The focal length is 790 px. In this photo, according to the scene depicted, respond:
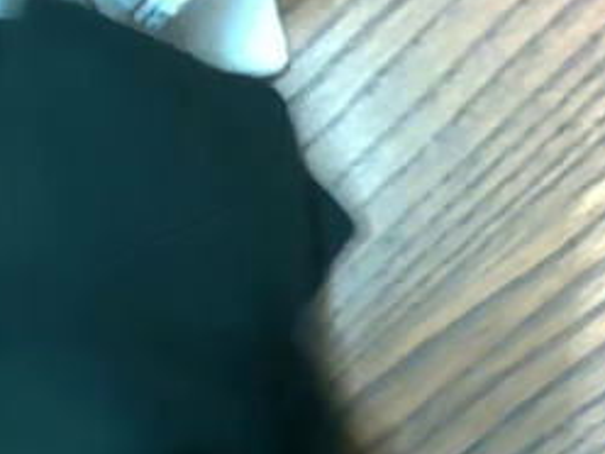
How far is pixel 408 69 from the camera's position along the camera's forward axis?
209mm

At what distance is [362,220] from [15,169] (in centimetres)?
8.7

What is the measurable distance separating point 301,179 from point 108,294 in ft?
0.185

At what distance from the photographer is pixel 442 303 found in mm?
204

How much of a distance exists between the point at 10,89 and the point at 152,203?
42 millimetres

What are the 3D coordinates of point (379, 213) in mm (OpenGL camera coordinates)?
(19, 3, -206)

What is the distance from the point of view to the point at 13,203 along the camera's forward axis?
186mm

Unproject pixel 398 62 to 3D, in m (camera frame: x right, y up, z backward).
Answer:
(0.024, 0.042, -0.209)

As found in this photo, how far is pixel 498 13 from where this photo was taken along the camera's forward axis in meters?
0.210

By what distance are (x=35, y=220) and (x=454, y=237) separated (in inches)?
4.10

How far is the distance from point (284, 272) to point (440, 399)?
51mm

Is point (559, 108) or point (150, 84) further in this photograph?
point (559, 108)

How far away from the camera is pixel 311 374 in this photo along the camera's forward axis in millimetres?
202

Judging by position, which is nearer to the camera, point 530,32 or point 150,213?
point 150,213

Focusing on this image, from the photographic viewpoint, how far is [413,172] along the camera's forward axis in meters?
0.207

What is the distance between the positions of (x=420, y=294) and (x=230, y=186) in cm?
5.6

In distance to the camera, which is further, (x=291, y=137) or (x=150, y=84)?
(x=291, y=137)

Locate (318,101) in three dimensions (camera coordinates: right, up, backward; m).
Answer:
(0.004, 0.032, -0.209)

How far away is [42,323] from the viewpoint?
0.192 meters

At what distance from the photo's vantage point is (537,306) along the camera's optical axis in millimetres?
203

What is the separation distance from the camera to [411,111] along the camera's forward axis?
208 mm
